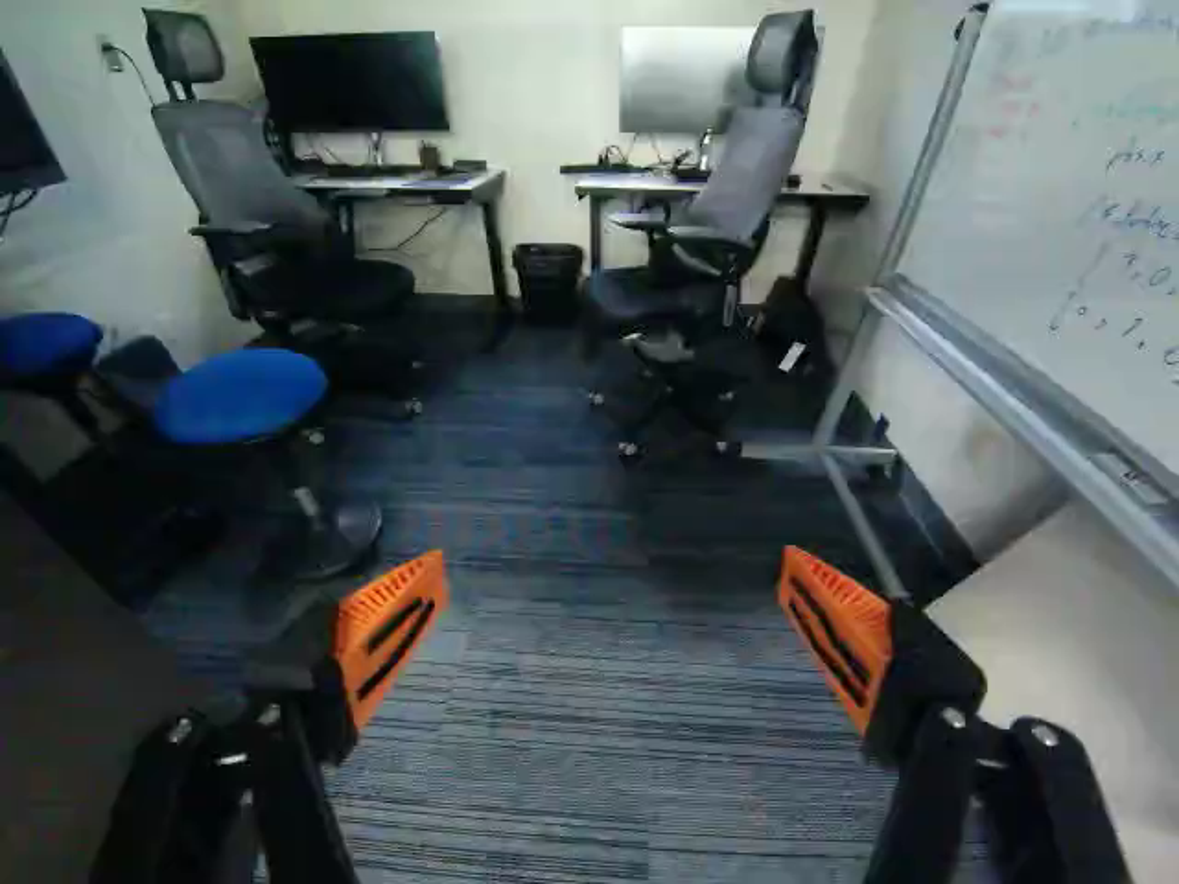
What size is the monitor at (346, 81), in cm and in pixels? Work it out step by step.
Physical size ≈ 78.5 cm
Edge pixels: (264, 83), (441, 80)
Apparent size = √((441 - 264)² + (83 - 80)²) = 177 px
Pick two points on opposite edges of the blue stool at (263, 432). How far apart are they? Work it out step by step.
Physical size ≈ 59.0 cm
Edge pixels: (208, 360), (360, 559)
Apparent size = √((360 - 208)² + (559 - 360)²) = 250 px
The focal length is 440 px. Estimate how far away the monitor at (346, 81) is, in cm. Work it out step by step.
Distance from the camera = focal length × physical size / apparent size = 440 × 78.5 / 177 = 195.1 cm
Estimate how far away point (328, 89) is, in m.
1.908
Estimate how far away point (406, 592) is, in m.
0.156
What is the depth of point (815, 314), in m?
2.068
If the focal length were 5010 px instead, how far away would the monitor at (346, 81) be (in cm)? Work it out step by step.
Distance from the camera = focal length × physical size / apparent size = 5010 × 78.5 / 177 = 2221.9 cm
